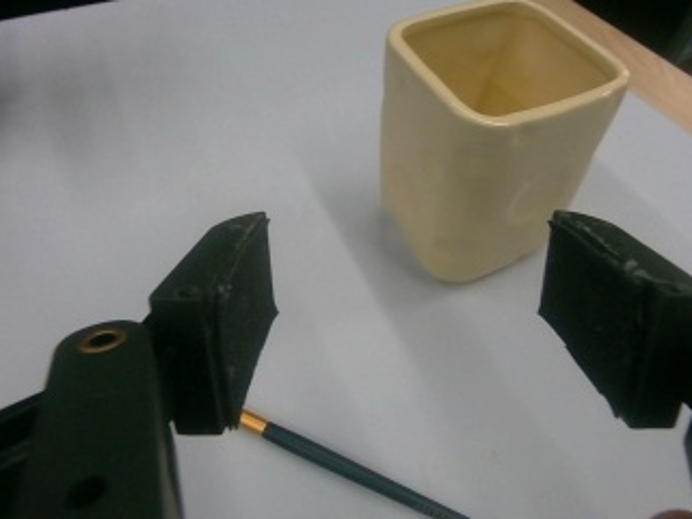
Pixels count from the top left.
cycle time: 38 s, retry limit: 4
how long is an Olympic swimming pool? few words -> 50 metres
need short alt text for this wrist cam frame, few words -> Open gripper over a tabletop scene
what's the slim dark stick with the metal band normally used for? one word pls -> Painting
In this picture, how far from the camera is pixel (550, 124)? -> 0.172 meters or so.
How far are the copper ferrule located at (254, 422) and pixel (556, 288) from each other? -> approx 0.157 meters
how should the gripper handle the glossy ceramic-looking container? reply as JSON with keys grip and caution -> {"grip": "gentle, even pressure on opposite sides", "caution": "may chip or crack, set down softly"}
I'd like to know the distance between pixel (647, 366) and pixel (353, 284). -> Best guess: 0.192 meters.
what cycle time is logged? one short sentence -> The logged cycle time is 38 s.
